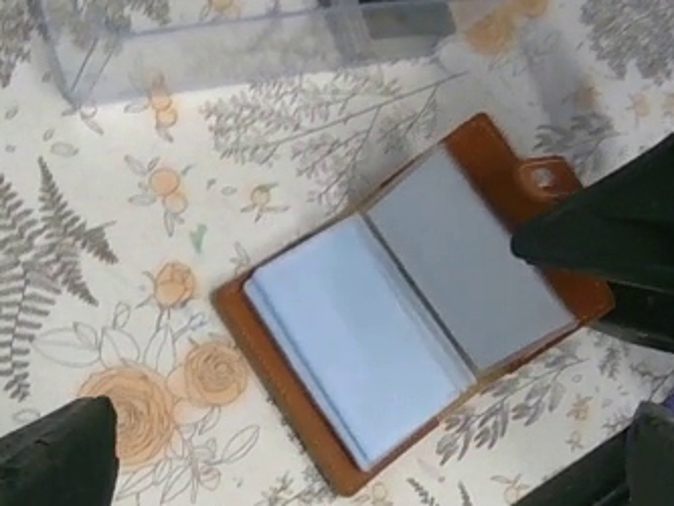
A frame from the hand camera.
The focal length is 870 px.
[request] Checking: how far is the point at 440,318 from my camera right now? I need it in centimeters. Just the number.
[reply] 39.8
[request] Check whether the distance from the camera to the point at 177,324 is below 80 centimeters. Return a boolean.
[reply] True
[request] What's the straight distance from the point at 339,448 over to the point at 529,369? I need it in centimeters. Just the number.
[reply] 12.2
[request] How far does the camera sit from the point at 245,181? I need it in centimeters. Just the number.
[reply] 38.8
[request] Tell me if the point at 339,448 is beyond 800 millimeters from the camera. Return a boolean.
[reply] False
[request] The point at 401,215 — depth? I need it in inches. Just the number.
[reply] 15.3
